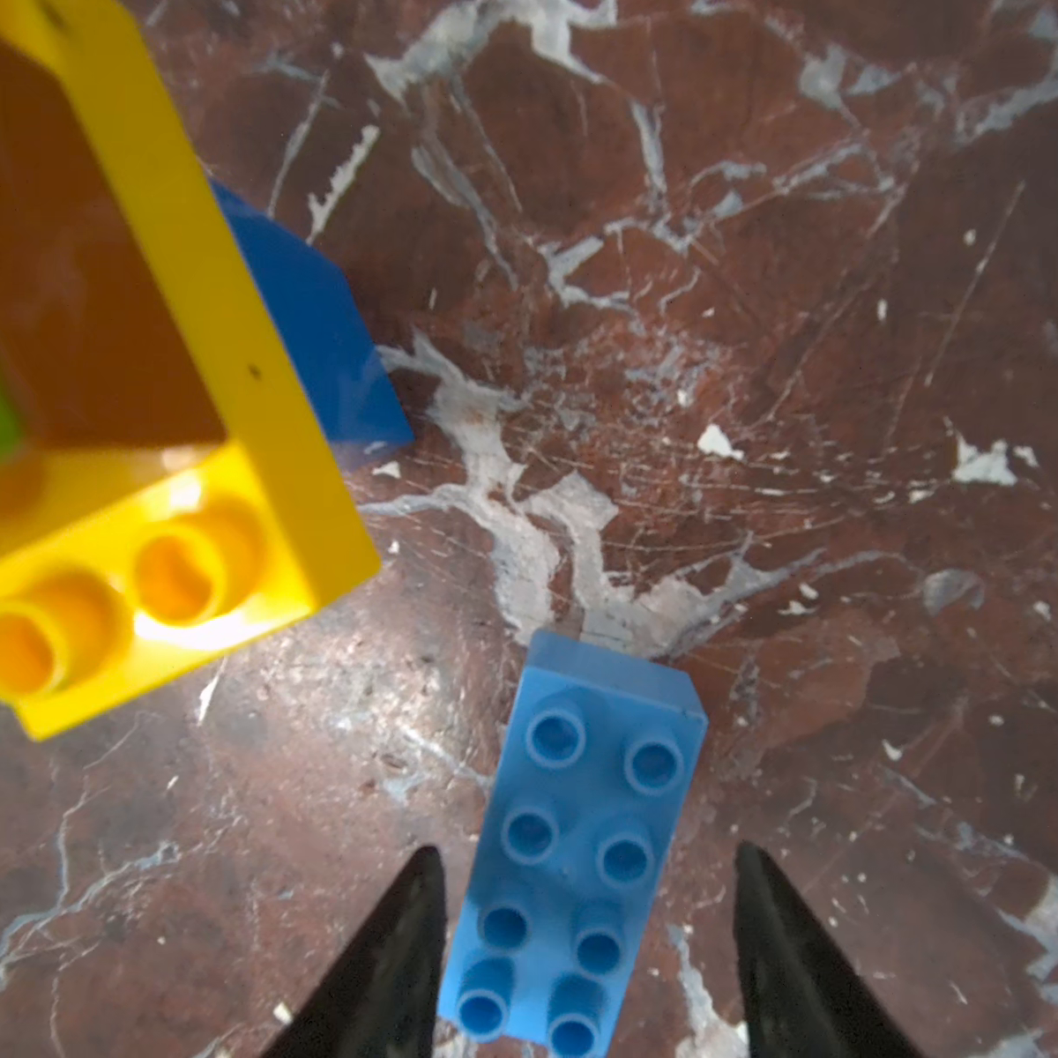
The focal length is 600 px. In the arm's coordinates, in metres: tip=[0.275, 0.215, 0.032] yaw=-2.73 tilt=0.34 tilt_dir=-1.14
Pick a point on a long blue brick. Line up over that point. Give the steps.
Long blue brick: pixel (600, 752)
Going straight down, the gripper lands at: (590, 861)
Error right in the image: about 0.002 m
Error up in the image: about 0.018 m
Image right, in the arm's axes = (cos(yaw), sin(yaw)) = (cos(-2.73), sin(-2.73)) = (-0.916, -0.400)
Image up, in the arm's axes = (-sin(yaw), cos(yaw)) = (0.400, -0.916)
Move = error right * image right + error up * image up = 0.002 * (-0.916, -0.400) + 0.018 * (0.400, -0.916) = (0.005, -0.017) m
New position = tip + move = (0.275, 0.215) + (0.005, -0.017) = (0.280, 0.198) m
Length of the move = sqrt(0.005^2 + (-0.017)^2) = 0.018 m
Lined up to begin with (within 0.02 m)? 0.018 < 0.02, so yes
